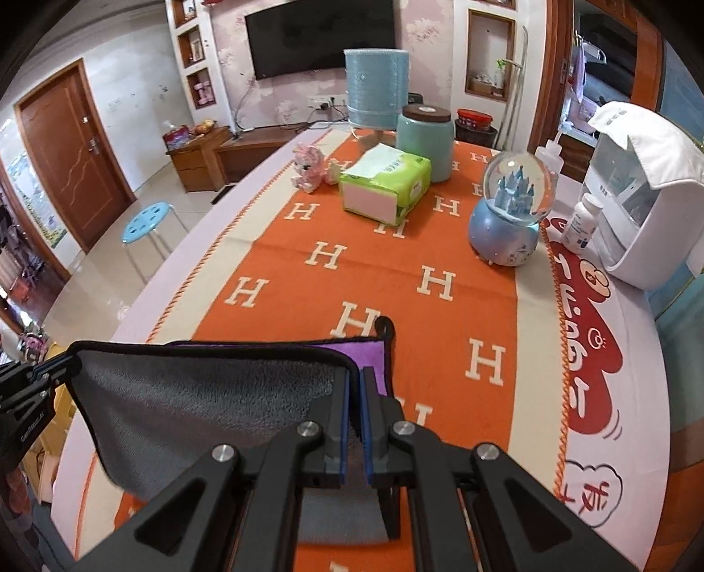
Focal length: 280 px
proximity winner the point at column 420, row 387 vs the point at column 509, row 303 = The point at column 420, row 387.
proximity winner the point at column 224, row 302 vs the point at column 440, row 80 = The point at column 224, row 302.
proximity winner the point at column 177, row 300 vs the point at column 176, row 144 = The point at column 177, row 300.
